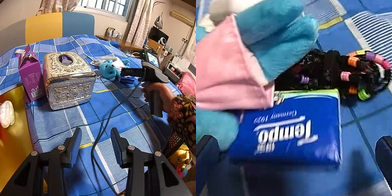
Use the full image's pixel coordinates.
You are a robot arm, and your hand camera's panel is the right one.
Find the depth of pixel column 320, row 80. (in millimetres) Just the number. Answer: 150
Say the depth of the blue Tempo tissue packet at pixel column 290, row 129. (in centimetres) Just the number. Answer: 12.9
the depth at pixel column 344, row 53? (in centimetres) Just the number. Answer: 18.8
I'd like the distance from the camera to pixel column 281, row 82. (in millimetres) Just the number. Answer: 154
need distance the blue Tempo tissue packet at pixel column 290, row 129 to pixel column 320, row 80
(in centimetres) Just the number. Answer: 4.4
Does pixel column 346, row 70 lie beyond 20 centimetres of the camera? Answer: no
